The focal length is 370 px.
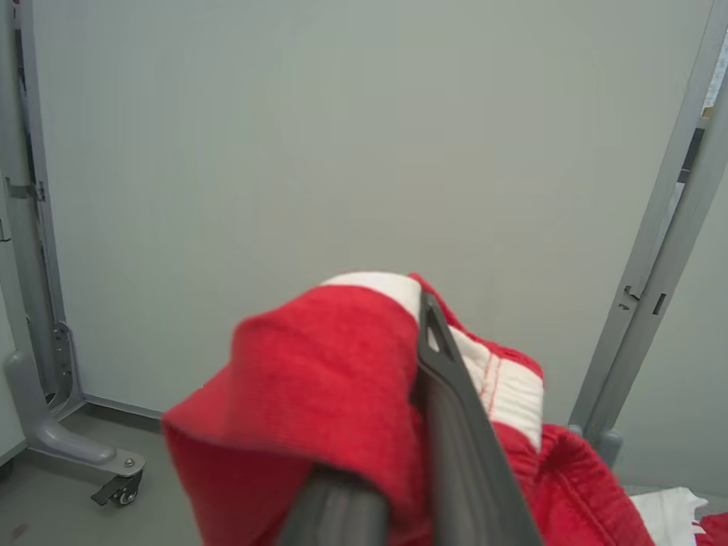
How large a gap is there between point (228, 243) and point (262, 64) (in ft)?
0.924

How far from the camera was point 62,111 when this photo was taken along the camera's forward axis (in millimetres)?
618

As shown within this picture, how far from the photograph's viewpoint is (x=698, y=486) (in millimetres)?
606

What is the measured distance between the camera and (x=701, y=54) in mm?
427

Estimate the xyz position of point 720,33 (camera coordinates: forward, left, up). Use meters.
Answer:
(0.413, -0.453, 0.307)

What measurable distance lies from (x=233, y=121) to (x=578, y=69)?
492mm

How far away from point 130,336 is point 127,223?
0.223 metres

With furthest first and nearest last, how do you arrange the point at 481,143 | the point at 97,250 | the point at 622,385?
the point at 97,250, the point at 622,385, the point at 481,143

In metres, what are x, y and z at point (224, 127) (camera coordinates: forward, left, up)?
(0.578, 0.209, 0.221)

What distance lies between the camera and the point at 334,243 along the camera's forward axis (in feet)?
1.999

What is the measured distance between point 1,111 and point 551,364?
3.095 ft

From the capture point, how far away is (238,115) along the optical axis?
22.35 inches

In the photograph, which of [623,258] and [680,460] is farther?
[680,460]

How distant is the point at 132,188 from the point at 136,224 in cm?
6.1

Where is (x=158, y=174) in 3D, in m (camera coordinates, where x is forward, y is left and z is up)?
(0.626, 0.332, 0.159)

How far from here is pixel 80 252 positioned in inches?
27.63

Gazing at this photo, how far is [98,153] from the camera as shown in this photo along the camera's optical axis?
63.3 cm

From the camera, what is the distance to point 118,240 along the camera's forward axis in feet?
2.232

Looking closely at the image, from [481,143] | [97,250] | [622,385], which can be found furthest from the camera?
[97,250]

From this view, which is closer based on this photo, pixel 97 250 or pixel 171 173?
pixel 171 173

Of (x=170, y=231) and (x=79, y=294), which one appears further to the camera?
(x=79, y=294)

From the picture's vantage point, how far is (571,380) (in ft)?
1.972

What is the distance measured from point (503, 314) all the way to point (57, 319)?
0.836m
